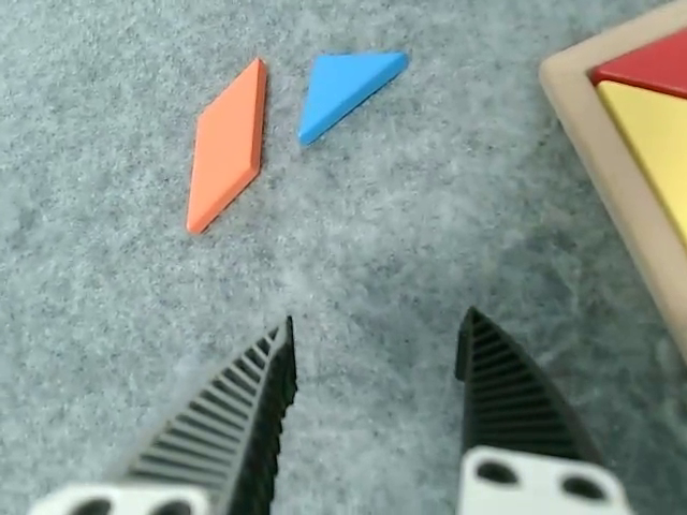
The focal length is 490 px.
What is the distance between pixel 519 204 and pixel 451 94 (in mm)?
48

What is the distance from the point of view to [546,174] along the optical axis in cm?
16.1

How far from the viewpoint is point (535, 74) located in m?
0.170

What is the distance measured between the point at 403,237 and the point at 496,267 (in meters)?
0.033

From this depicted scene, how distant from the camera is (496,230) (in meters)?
0.162

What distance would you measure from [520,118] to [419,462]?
0.393 feet

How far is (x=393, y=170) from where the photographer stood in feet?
0.579

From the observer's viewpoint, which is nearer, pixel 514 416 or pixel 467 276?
pixel 514 416

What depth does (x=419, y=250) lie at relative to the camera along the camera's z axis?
0.169 m

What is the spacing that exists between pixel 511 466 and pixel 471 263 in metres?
0.091

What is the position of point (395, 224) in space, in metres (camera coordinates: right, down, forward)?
(0.022, -0.010, 0.174)

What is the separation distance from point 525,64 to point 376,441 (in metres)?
0.140

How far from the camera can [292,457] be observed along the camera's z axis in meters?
0.170

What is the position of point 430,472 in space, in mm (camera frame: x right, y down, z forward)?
(31, 70, 155)

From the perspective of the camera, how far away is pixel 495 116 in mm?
171

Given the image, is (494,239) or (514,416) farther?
(494,239)

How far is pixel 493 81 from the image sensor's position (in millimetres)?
174

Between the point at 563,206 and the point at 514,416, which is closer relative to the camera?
the point at 514,416

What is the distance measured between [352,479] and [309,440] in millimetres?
19

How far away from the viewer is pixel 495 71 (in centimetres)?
17.5

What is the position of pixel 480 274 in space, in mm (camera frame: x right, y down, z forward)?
(48, 7, 161)
